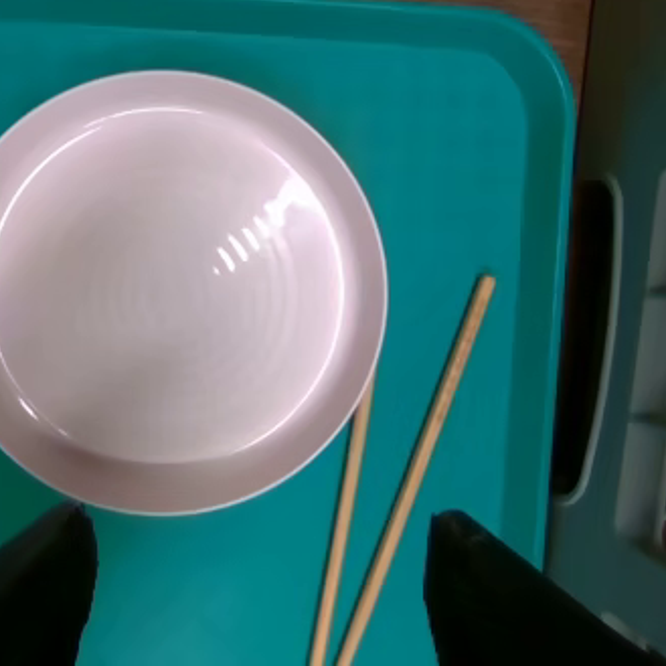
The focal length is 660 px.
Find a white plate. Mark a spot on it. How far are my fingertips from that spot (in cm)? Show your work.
Where the fingertips would meet: at (255, 535), depth ≈ 9.5 cm
White plate: at (164, 270), depth ≈ 28.8 cm
Forward = object depth - fingertip depth = 28.8 - 9.5 = 19.3 cm
Right of the fingertips ≈ -4.1 cm
Down from the fingertips ≈ -4.8 cm
Total distance = √(forward² + right² + down²) = √(19.3² + (-4.1)² + (-4.8)²) = 20.3 cm
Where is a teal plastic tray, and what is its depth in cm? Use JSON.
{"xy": [426, 86], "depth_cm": 30.0}
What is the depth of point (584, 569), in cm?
29.6
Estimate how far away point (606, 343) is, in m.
0.289
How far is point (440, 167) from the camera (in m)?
0.305
